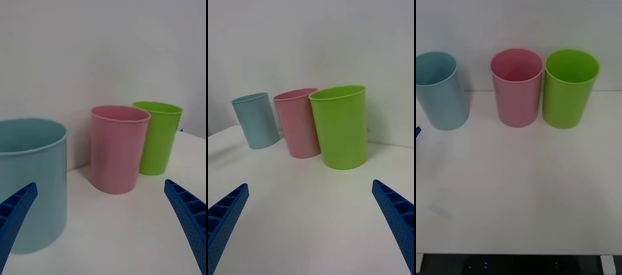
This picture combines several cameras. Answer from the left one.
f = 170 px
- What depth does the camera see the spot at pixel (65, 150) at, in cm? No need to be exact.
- Approximately 31 cm.
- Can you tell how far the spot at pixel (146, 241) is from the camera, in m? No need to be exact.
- Approximately 0.35 m.
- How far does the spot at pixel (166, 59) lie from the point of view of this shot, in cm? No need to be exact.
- Approximately 65 cm.
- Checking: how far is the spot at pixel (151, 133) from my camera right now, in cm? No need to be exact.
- Approximately 52 cm.
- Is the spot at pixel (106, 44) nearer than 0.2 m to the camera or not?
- No.
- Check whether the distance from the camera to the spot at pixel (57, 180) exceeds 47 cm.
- No.
